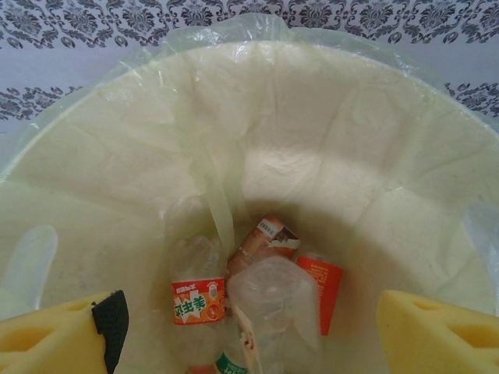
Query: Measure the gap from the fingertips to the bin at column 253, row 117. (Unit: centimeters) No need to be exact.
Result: roughly 15 cm
